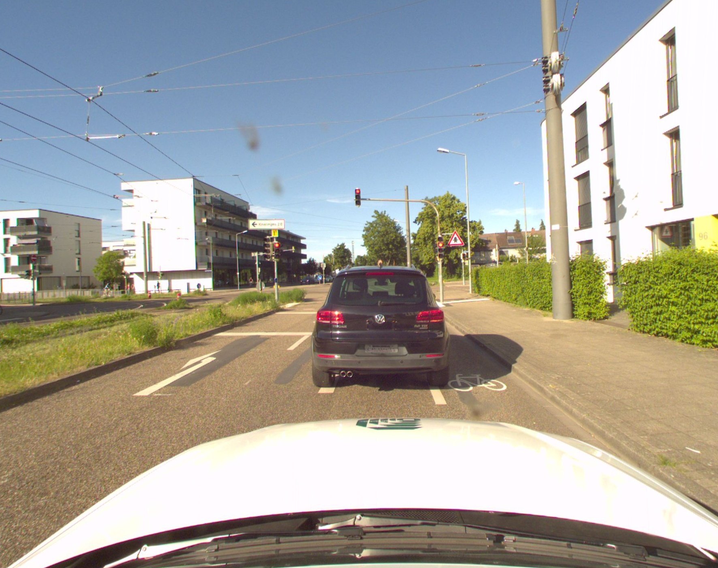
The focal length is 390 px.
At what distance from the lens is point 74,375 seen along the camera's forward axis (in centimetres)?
606

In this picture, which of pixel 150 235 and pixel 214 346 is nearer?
pixel 214 346

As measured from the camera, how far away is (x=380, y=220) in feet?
218

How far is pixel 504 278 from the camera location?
54.2 feet

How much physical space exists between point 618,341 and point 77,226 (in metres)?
81.9

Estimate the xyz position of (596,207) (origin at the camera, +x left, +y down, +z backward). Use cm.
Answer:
(-963, -307, -1512)

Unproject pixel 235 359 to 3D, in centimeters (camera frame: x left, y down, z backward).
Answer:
(219, 132, -728)

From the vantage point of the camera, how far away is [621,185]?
44.1 ft

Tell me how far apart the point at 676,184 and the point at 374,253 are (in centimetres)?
5944

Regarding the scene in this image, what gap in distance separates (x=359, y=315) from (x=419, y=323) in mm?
738

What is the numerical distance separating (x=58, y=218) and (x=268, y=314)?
67.9m

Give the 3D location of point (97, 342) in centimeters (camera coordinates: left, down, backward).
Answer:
(570, 124, -905)

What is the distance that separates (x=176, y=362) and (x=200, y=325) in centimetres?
392

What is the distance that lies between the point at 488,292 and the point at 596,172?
7.28m

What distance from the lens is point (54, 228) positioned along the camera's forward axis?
6468cm

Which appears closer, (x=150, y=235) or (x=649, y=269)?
(x=649, y=269)

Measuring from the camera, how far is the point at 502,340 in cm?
785

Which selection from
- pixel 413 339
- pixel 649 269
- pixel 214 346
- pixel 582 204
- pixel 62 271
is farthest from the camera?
pixel 62 271

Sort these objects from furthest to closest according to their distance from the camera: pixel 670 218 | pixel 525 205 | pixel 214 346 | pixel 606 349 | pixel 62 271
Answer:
1. pixel 62 271
2. pixel 525 205
3. pixel 670 218
4. pixel 214 346
5. pixel 606 349

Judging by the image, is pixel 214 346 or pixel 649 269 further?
pixel 214 346

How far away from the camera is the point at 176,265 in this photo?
192 feet

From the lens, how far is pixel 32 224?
209ft

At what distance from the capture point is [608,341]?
7081mm
